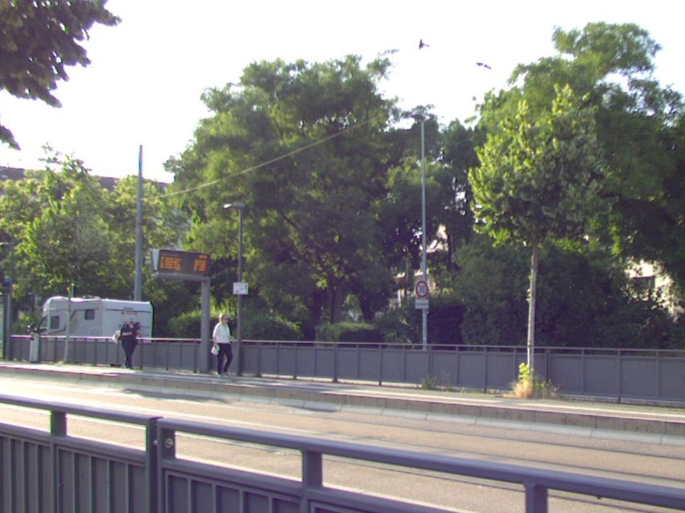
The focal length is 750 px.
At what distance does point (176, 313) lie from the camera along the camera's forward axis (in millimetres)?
47243

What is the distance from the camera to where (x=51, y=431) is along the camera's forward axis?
11.7 m

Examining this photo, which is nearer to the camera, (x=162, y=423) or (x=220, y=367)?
(x=162, y=423)

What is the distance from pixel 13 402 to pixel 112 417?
171 inches

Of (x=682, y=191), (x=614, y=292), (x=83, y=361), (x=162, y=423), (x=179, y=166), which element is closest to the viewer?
(x=162, y=423)

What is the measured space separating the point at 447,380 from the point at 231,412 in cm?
458

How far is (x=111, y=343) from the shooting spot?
23.6 meters

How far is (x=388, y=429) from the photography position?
1209 cm

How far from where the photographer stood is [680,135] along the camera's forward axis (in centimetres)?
2323

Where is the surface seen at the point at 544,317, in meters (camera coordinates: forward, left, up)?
(23.99, -6.51, -1.93)

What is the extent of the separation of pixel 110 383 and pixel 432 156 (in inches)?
680

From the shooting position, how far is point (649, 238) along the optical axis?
23430mm

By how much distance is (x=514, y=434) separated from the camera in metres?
11.3

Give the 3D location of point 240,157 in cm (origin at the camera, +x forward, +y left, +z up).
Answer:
(3188, 424, 403)

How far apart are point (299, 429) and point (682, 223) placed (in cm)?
2051

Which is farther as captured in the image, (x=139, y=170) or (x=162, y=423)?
(x=139, y=170)

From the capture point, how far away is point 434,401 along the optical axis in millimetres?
13125

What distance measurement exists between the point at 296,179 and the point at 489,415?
16.9 meters

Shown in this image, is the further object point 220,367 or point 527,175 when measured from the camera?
point 220,367

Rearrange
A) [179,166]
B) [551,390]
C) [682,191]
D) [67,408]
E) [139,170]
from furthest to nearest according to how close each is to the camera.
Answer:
[139,170]
[179,166]
[682,191]
[67,408]
[551,390]

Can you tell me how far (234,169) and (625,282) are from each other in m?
15.6

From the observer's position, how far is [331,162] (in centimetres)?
3162

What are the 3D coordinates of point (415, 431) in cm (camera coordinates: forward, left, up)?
(1184, -116, -271)
